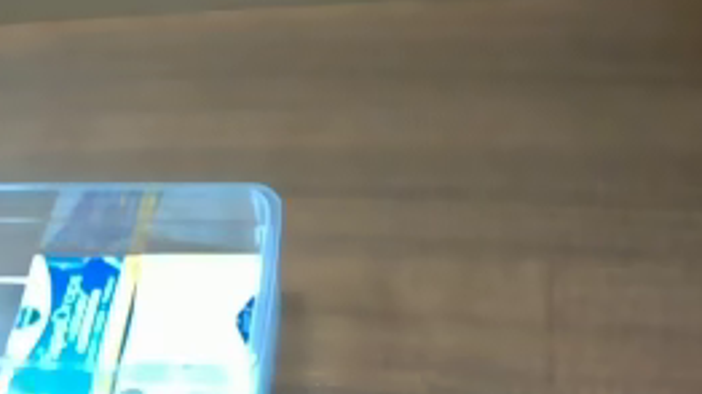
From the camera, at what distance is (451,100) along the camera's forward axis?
0.71 m

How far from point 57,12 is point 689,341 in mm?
609

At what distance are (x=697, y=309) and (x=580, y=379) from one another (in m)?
0.09

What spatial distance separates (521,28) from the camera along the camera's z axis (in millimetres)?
759

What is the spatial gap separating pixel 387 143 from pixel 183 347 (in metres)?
0.25

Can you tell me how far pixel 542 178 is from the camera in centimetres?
65.0

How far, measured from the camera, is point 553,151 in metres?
0.67

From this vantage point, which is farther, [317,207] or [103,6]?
[103,6]

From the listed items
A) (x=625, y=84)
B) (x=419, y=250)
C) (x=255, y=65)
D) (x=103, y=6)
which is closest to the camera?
(x=419, y=250)

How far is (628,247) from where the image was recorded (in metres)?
0.61

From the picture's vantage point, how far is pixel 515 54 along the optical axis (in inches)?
29.01

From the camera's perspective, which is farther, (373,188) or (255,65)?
(255,65)

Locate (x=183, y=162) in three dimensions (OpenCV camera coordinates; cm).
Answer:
(-13.5, -2.8, 68.6)

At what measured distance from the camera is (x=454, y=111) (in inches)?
27.58

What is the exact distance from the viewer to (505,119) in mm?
690

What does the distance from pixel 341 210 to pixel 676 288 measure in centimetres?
21.9

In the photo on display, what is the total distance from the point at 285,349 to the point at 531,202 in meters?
0.20

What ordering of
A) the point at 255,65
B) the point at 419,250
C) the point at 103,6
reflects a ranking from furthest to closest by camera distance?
the point at 103,6
the point at 255,65
the point at 419,250

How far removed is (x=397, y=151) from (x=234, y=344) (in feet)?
0.76

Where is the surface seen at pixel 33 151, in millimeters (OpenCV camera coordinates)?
(-269, -38, 706)

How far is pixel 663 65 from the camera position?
71.6 centimetres

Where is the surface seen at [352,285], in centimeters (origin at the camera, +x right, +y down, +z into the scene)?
(-0.1, 5.9, 59.9)

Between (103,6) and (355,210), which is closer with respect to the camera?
(355,210)
